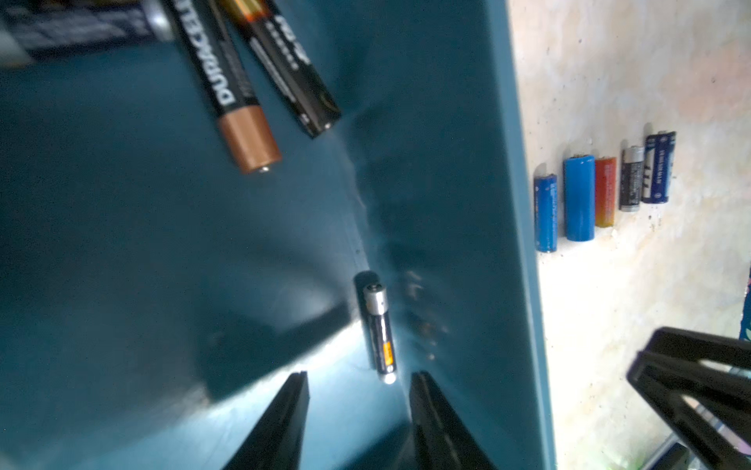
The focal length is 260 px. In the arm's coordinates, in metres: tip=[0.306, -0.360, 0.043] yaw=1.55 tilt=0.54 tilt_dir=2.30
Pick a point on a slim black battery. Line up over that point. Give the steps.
Slim black battery: pixel (380, 329)
Where the gripper would land: (345, 351)
Error right in the image ≈ 0.015 m
Error up in the image ≈ 0.009 m
Image right, in the arm's axes = (cos(yaw), sin(yaw)) = (cos(1.55), sin(1.55)) = (0.021, 1.000)
Image up, in the arm's axes = (-sin(yaw), cos(yaw)) = (-1.000, 0.021)
Move = error right × image right + error up × image up = 0.015 × (0.021, 1.000) + 0.009 × (-1.000, 0.021) = (-0.009, 0.015) m
New position = tip + move = (0.306, -0.360) + (-0.009, 0.015) = (0.297, -0.345) m
Distance to move = √((-0.009)² + 0.015²) = 0.017 m
Already lined up (within 0.02 m)? 0.017 < 0.02, so yes
